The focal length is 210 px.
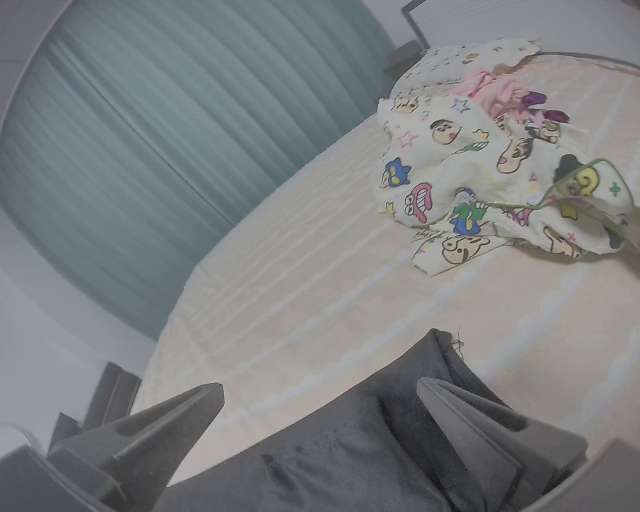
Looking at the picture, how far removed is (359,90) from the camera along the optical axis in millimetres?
1259

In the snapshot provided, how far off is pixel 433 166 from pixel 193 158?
1.489 m

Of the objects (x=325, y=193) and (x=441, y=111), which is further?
(x=325, y=193)

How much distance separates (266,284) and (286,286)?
0.077 m

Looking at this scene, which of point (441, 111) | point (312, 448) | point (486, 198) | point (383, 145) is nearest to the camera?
point (312, 448)

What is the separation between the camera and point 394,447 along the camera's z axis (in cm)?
10.8

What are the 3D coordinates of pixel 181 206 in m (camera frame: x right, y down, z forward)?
(-0.989, -0.373, 1.354)

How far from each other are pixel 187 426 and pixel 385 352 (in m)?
0.174

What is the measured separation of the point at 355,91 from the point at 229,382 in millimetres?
1688

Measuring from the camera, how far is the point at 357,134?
90.3cm

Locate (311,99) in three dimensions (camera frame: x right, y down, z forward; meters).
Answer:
(-0.052, -1.022, 1.227)

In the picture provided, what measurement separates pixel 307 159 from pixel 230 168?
1.709 feet

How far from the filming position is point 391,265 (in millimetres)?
256

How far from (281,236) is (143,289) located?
1.825 meters

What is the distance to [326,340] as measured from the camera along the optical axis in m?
0.236

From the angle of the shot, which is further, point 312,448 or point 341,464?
point 312,448

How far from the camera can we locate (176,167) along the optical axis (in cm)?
122.1

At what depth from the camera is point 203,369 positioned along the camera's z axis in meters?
0.356

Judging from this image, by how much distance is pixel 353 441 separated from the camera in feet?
0.418

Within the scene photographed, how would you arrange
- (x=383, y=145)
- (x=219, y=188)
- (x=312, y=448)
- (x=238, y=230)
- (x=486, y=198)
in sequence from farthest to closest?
(x=219, y=188) > (x=238, y=230) > (x=383, y=145) > (x=486, y=198) > (x=312, y=448)

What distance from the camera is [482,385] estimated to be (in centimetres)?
11.3

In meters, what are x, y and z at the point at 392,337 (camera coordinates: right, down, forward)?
(0.071, 0.077, 0.190)

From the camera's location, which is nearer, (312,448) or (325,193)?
(312,448)
